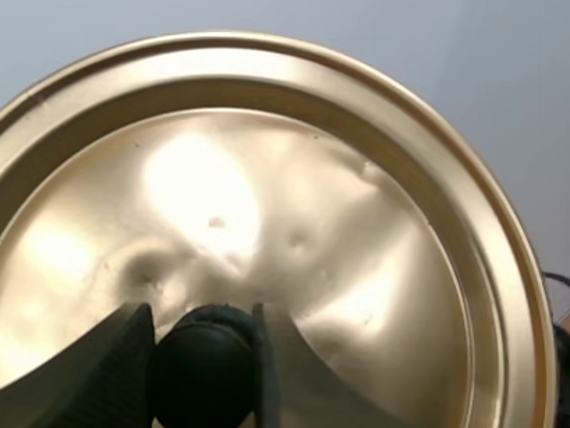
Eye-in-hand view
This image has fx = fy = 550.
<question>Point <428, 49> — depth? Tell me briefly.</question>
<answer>Estimated at 49.9 cm.</answer>
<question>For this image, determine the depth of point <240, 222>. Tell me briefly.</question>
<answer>Estimated at 15.1 cm.</answer>
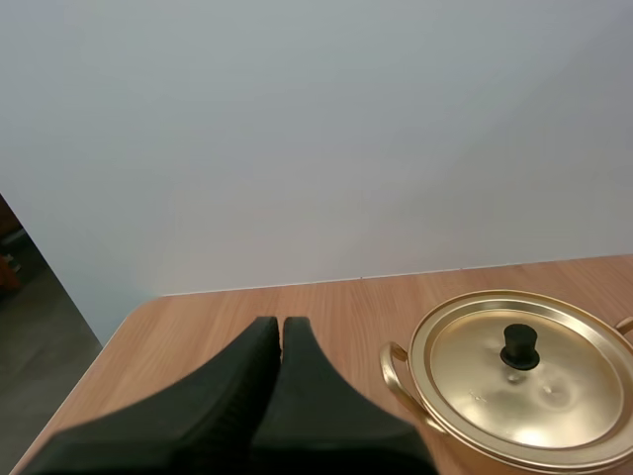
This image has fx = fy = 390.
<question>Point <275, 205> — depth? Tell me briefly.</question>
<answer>Estimated at 48.1 cm.</answer>
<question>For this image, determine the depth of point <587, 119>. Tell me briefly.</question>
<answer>Estimated at 41.7 cm.</answer>
